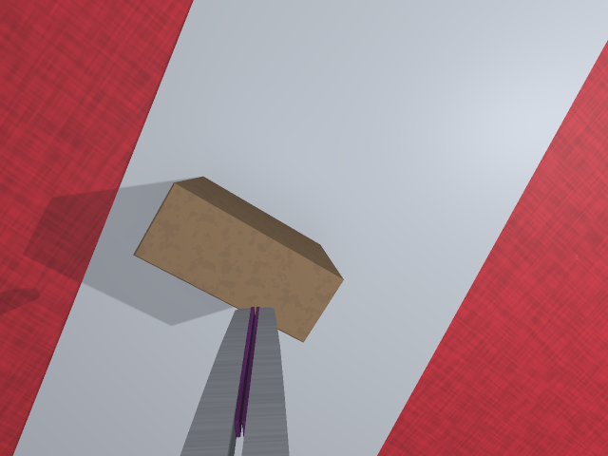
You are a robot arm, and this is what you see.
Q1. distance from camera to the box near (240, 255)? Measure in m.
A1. 0.150 metres.

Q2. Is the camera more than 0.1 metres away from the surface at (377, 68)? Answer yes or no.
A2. Yes.

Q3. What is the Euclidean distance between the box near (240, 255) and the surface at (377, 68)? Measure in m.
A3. 0.144 metres.

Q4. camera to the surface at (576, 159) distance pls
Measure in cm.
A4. 23.6 centimetres.

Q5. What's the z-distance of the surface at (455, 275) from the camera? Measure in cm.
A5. 24.1 centimetres.

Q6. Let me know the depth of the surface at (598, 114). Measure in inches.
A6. 9.1 inches.

